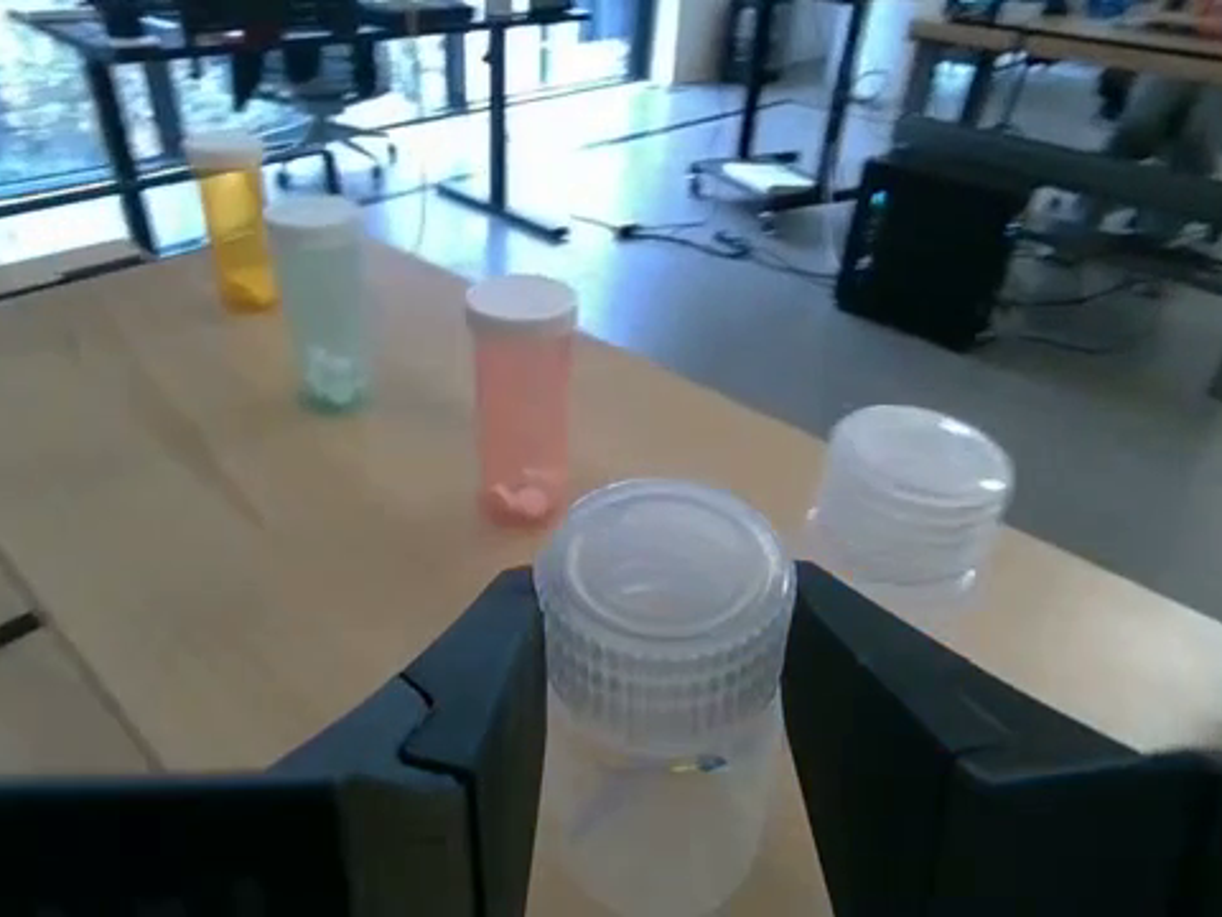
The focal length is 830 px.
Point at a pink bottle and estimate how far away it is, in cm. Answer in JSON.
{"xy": [520, 306], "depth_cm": 18.7}
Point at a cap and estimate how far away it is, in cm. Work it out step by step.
Position in the image: (660, 569)
Endpoints: (664, 482), (664, 752)
Apparent size = 752 - 482 = 270 px
Physical size ≈ 3.4 cm
Distance from the camera = focal length · physical size / apparent size = 830 · 3.4 / 270 = 10.5 cm
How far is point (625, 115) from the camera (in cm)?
432.9
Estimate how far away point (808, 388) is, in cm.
236.8
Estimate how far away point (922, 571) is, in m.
0.14
